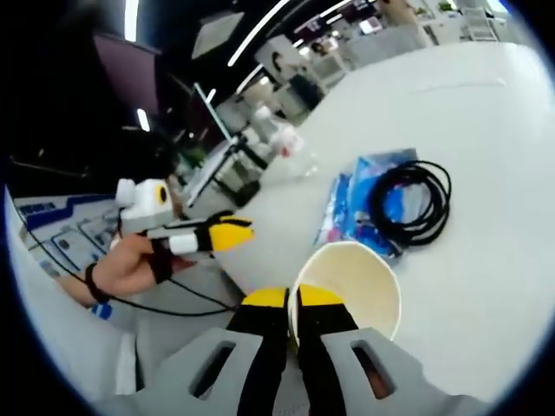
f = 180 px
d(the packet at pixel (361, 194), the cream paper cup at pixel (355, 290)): 139 millimetres
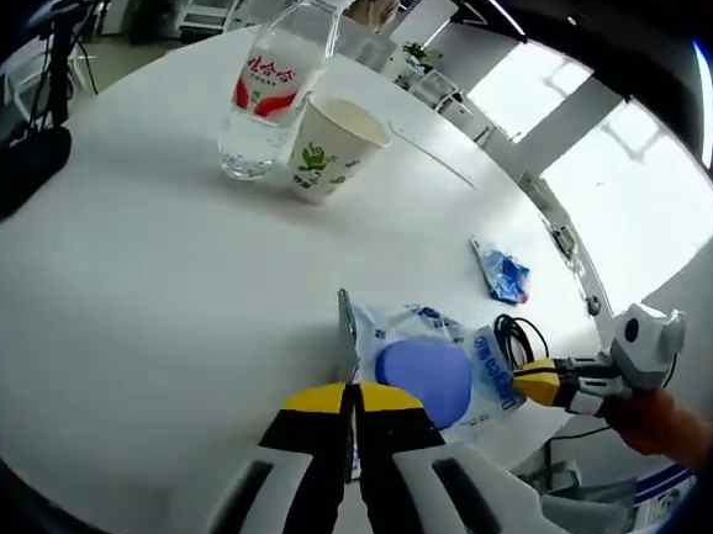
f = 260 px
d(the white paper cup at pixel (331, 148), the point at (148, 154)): 159 millimetres
